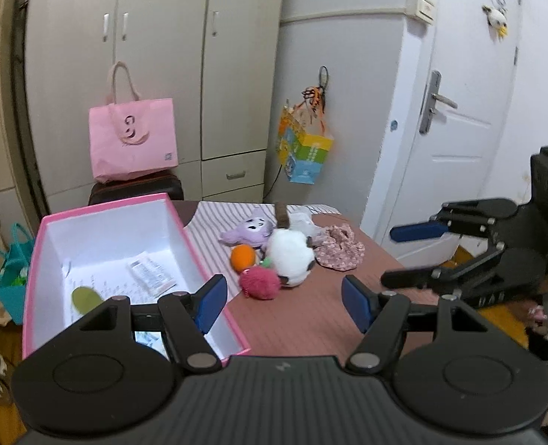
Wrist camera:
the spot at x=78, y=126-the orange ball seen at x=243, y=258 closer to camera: the orange ball seen at x=243, y=258
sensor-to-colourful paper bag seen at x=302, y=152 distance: 92.6 cm
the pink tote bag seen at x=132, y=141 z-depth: 84.1 cm
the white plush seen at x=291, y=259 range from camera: 38.7 cm
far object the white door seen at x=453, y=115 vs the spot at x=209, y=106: the spot at x=209, y=106
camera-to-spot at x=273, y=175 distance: 142.6 cm
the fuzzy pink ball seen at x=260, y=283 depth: 36.2 cm
